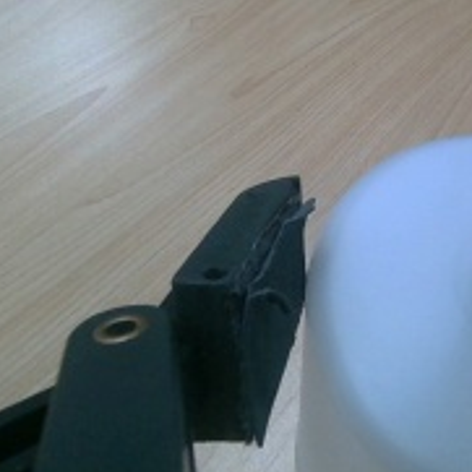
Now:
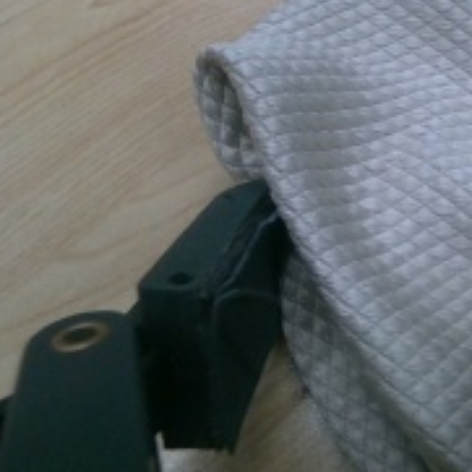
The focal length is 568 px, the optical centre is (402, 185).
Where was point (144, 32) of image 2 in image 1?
out of view
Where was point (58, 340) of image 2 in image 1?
on the gripper
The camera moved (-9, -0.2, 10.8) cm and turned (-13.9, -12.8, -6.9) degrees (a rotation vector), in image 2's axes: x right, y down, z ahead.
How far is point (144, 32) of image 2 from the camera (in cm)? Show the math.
Same point in image 1: out of view, so can't triangulate
Depth ≈ 13.1 cm
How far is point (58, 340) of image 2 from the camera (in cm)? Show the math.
Same point in image 1: it moves with the camera, so can't triangulate
Depth ≈ 6.1 cm
